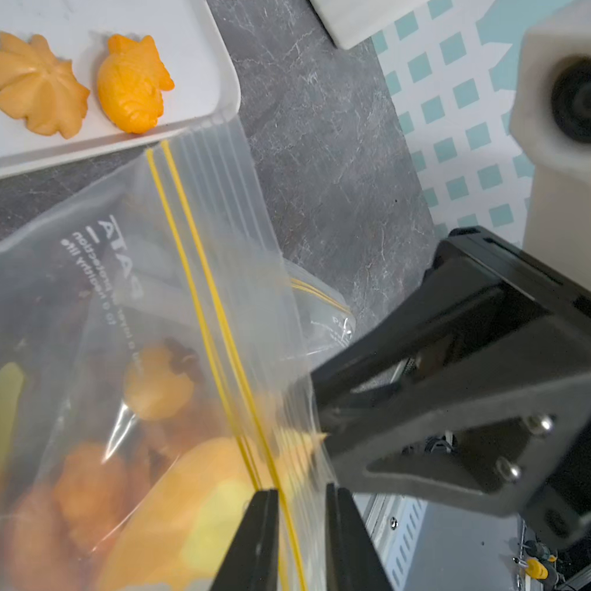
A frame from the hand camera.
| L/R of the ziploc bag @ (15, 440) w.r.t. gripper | left |
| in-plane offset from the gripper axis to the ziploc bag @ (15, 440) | left by 108 mm / down by 27 mm |
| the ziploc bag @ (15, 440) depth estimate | 148 mm |
